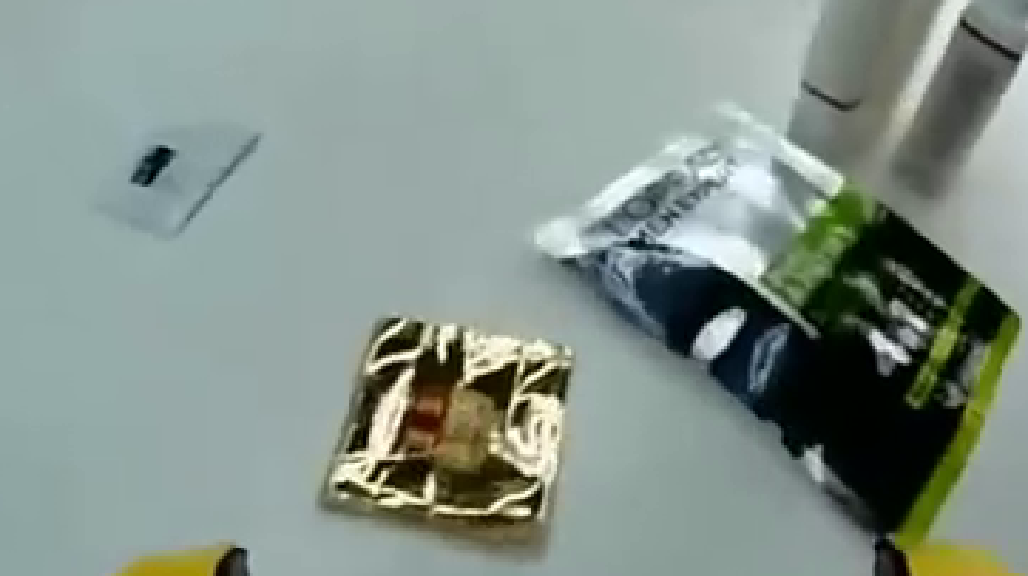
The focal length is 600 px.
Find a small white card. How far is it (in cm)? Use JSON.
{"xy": [160, 185], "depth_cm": 22.2}
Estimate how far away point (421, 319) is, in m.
0.187
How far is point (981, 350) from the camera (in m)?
0.178
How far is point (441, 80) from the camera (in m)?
0.257
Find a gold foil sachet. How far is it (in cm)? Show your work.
Position in the image: (450, 435)
Opposite edges: (350, 407), (559, 449)
Size in pixels = √((559 − 350)² + (449 − 407)²) = 213 px
Physical size ≈ 6.2 cm
Depth = focal length × physical size ÷ size in pixels = 600 × 6.2 ÷ 213 = 17.5 cm
